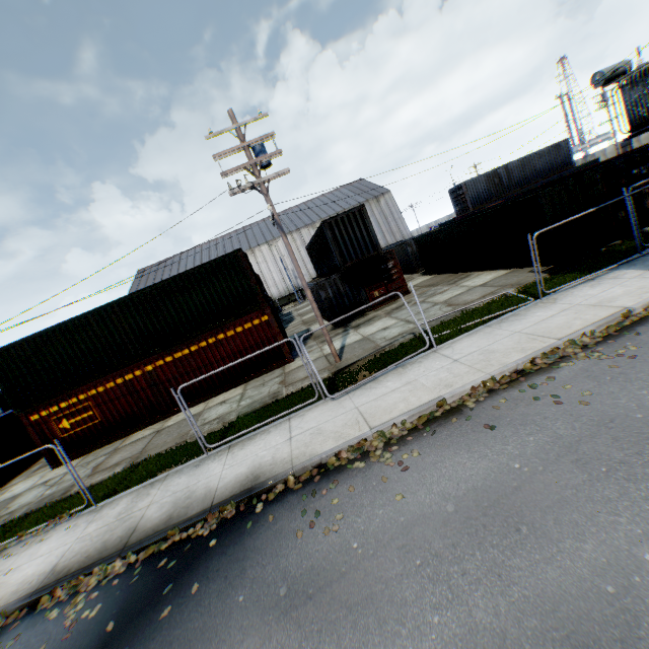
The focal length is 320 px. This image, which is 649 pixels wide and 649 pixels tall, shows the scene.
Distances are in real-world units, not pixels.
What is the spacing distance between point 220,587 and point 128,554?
9.61 feet

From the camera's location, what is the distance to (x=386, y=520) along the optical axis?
192 inches

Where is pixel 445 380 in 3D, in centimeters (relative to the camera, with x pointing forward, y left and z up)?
(784, -293, -136)

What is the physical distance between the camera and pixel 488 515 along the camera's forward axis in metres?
4.29

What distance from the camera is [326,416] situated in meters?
8.68

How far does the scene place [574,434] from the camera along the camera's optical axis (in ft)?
16.3

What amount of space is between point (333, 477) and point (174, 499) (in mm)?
4135

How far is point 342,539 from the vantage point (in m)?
4.88

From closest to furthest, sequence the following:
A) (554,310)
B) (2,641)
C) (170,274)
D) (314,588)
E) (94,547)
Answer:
(314,588) < (2,641) < (94,547) < (554,310) < (170,274)

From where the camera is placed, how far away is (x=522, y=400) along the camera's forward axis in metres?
6.27

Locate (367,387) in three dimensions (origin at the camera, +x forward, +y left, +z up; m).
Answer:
(9.34, -1.24, -1.82)

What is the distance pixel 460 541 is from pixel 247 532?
373 centimetres

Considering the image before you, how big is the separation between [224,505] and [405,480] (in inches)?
150

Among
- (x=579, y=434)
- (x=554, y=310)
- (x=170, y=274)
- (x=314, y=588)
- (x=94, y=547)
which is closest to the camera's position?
(x=314, y=588)

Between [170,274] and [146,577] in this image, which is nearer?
[146,577]

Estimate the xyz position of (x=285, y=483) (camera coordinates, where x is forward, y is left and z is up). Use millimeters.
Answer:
(6852, 824, -3351)

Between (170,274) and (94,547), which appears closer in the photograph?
(94,547)

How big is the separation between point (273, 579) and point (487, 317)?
31.1ft

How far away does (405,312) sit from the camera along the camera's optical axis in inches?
640

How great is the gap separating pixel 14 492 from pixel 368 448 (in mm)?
16975

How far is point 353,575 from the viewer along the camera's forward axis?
4.26 meters

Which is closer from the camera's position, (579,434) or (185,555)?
(579,434)

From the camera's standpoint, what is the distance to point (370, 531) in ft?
15.8
